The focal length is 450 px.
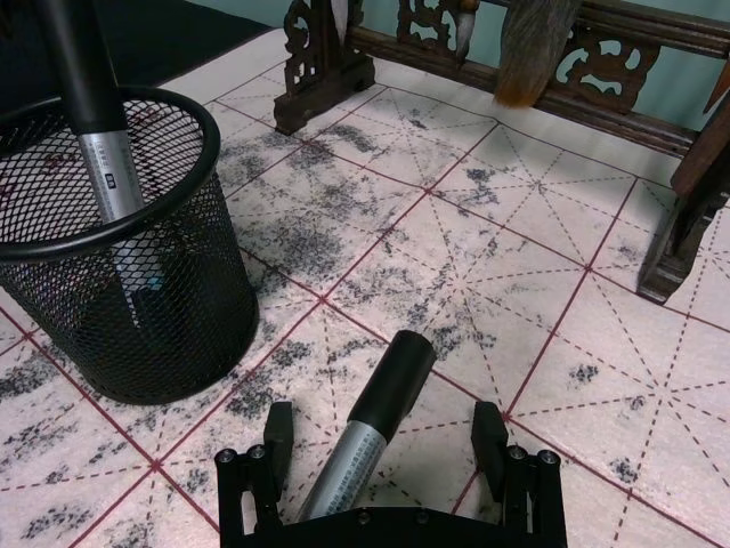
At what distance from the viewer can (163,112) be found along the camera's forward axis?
17.7 centimetres

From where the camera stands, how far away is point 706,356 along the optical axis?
0.203m

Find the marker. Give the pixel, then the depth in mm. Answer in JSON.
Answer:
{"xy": [371, 424], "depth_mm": 171}

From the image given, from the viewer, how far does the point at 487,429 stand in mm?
147

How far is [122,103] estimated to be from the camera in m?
0.168

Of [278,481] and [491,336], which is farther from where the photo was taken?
[491,336]

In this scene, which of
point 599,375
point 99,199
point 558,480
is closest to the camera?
point 558,480

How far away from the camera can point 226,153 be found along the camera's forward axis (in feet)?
1.020

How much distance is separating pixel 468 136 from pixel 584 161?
8.1 centimetres

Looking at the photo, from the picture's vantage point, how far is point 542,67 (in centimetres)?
21.4

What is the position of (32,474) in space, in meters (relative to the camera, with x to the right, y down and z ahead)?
(-0.129, 0.077, 0.172)

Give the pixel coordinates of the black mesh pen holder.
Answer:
[138, 297]

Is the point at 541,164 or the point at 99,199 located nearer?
the point at 99,199

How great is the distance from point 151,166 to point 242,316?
0.076 meters

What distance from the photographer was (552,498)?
122 mm

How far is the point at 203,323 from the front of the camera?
0.176 m

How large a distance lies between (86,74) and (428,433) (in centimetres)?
18.4

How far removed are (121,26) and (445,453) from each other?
50.7 cm

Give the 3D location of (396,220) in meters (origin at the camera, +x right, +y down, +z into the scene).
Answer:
(0.018, -0.032, 0.265)
